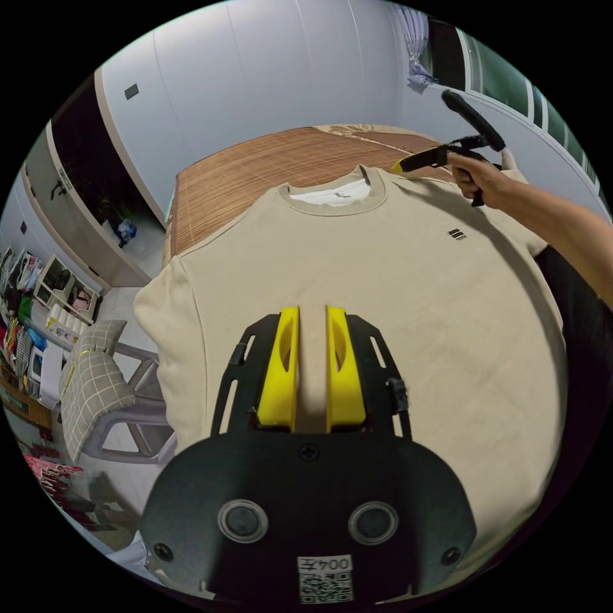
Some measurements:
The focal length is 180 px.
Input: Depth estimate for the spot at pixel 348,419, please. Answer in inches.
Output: Around 2.5 inches
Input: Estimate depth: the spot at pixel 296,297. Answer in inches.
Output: Around 7.8 inches
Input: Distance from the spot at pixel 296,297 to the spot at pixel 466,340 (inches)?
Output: Around 8.2 inches
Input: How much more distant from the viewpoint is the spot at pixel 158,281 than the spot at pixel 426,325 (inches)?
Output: Around 1.9 inches
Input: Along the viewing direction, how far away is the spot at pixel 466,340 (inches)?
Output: Around 6.4 inches
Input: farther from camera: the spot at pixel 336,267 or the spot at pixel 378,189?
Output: The spot at pixel 378,189
